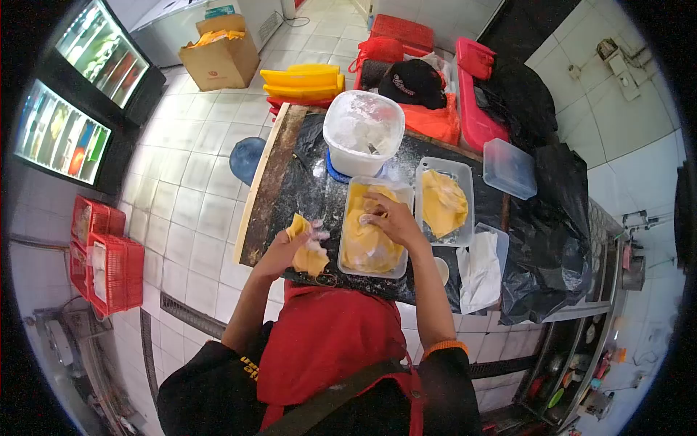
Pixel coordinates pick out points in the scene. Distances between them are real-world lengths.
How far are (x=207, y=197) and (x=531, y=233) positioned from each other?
1855 mm

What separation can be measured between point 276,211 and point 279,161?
14.4 cm

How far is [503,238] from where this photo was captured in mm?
608

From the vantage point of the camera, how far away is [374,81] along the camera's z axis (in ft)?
2.670

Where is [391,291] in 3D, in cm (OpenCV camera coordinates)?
(10.9, 19.5, 56.4)

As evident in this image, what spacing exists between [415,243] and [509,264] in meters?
0.454

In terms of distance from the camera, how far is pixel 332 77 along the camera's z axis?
710 millimetres

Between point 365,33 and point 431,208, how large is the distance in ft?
7.433

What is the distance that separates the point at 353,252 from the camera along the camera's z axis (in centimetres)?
53.4

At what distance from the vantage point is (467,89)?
0.690m

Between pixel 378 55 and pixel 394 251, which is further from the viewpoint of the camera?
pixel 378 55

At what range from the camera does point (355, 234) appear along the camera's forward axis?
1.684 feet

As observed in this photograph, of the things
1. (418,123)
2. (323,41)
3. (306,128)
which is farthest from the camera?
(323,41)

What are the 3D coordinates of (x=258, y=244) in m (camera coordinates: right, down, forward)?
(-0.245, 0.073, 0.561)

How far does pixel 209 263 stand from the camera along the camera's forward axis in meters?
1.377

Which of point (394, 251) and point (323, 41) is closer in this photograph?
point (394, 251)

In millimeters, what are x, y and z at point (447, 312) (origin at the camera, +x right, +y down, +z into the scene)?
(194, 191, 389)

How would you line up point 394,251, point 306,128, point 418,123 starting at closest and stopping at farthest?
point 394,251, point 306,128, point 418,123

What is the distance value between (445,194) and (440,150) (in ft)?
0.506

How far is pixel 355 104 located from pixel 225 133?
1423mm

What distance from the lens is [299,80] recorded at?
69.7 cm

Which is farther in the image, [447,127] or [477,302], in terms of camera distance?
[447,127]

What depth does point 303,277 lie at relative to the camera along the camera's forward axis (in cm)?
55.4
